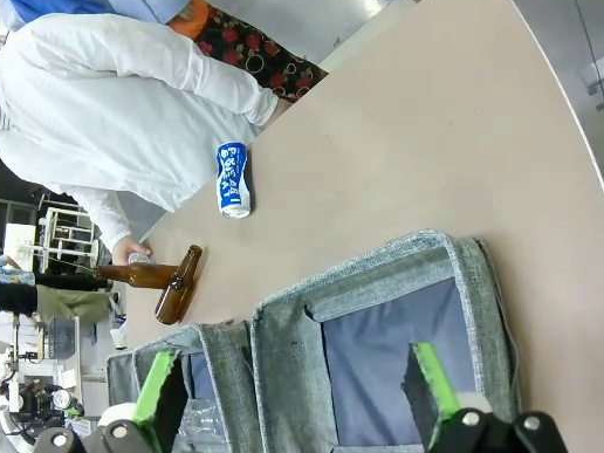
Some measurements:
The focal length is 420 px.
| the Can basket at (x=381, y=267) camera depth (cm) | 41.3 |
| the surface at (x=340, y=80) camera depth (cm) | 58.0 |
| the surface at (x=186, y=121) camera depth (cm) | 83.7 |
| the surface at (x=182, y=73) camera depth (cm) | 73.7 |
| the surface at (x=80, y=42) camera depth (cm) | 63.8 |
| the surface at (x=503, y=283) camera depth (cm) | 36.1 |
